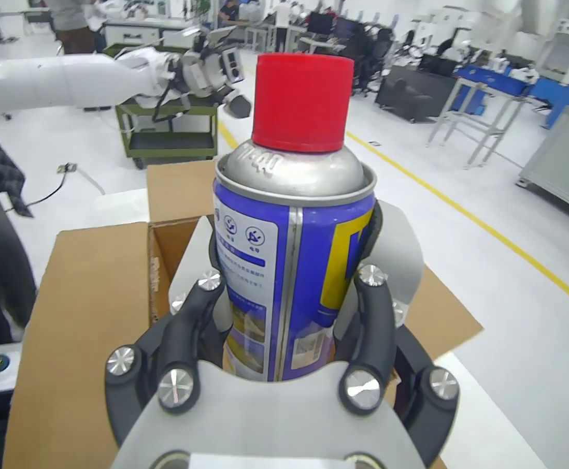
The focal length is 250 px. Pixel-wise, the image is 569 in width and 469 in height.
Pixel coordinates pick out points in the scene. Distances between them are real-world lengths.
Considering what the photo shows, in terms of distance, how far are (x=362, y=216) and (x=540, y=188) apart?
382.2 cm

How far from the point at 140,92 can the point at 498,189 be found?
320.0 cm

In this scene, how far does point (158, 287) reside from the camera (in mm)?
321

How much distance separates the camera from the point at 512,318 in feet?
4.342

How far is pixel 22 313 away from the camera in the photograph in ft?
2.380

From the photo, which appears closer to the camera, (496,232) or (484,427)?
(484,427)

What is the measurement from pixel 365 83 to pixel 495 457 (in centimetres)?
501.9

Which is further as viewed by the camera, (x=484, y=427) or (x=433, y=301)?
(x=484, y=427)

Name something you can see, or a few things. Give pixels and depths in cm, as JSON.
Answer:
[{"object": "upright blue spray can", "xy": [288, 223], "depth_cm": 7.8}]

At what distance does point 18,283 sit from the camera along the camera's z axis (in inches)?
27.15

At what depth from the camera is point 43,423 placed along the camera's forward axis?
187mm

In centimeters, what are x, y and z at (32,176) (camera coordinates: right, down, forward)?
(-167.3, -38.0, 149.3)

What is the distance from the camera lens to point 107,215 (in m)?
0.595

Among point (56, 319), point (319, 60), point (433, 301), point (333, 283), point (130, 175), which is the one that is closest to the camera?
point (319, 60)

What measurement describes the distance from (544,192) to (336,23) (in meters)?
4.139

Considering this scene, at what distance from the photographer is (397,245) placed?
0.291 feet

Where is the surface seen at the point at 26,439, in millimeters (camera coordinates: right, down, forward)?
(-208, 167, 177)

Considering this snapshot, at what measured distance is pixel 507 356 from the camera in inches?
45.56
